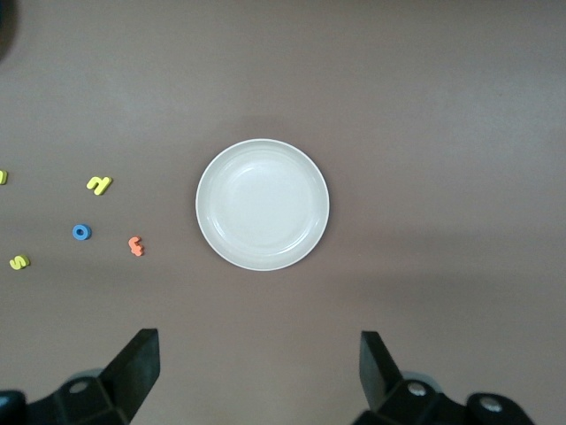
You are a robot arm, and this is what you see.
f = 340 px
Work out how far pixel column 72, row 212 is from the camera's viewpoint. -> Roughly 541 mm
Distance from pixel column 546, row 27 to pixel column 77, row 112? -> Roughly 698 mm
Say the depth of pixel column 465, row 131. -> Roughly 511 mm
